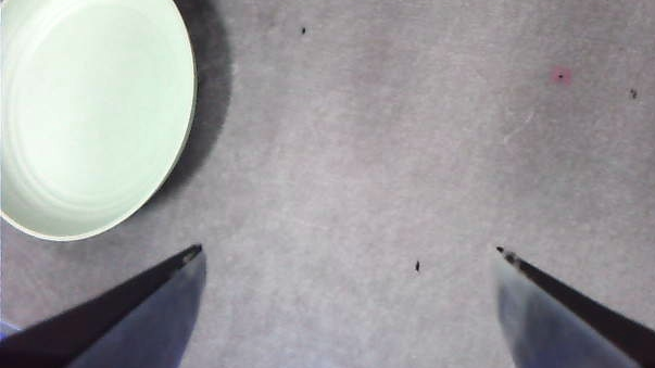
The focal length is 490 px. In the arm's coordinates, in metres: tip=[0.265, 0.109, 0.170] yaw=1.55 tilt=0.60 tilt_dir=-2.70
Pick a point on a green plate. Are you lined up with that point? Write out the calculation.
Green plate: at (92, 94)
Where the gripper would land if it went straight down: (433, 250)
Error right in the image ≈ -0.249 m
Error up in the image ≈ 0.110 m
Image right, in the arm's axes = (cos(yaw), sin(yaw)) = (cos(1.55), sin(1.55)) = (0.021, 1.000)
Image up, in the arm's axes = (-sin(yaw), cos(yaw)) = (-1.000, 0.021)
Move = error right · image right + error up · image up = -0.249 · (0.021, 1.000) + 0.110 · (-1.000, 0.021) = (-0.115, -0.247) m
Target = tip + move = (0.265, 0.109) + (-0.115, -0.247) = (0.150, -0.138) m
Distance to move = √((-0.115)² + (-0.247)²) = 0.272 m
Lined up (within 0.02 m)? 0.272 ≥ 0.02, so no
